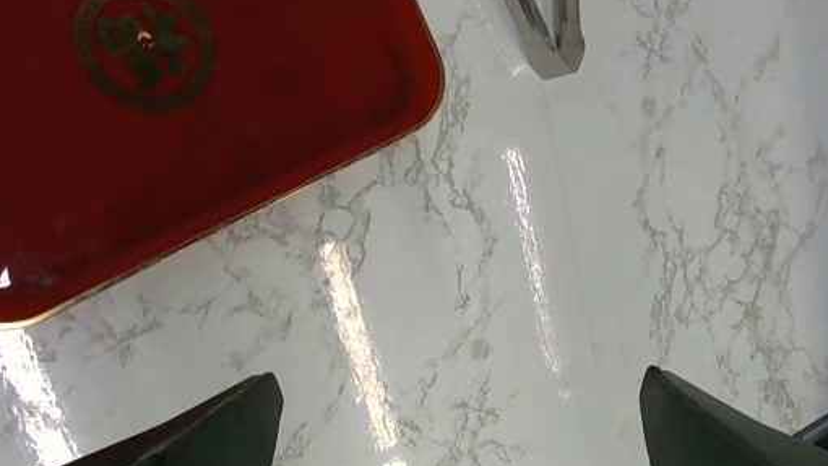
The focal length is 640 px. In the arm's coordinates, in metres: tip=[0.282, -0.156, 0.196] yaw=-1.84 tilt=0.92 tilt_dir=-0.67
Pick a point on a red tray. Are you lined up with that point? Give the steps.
Red tray: pixel (150, 75)
Where the gripper would land if lowered straight down: (287, 324)
Error right in the picture ≈ -0.059 m
Error up in the picture ≈ 0.111 m
Picture right, in the arm's axes = (cos(yaw), sin(yaw)) = (cos(-1.84), sin(-1.84)) = (-0.266, -0.964)
Picture up, in the arm's axes = (-sin(yaw), cos(yaw)) = (0.964, -0.266)
Move = error right × picture right + error up × picture up = -0.059 × (-0.266, -0.964) + 0.111 × (0.964, -0.266) = (0.123, 0.027) m
Goal = tip + move = (0.282, -0.156) + (0.123, 0.027) = (0.405, -0.129) m
Distance to move = √(0.123² + 0.027²) = 0.126 m
Lined up (within 0.02 m)? 0.126 ≥ 0.02, so no
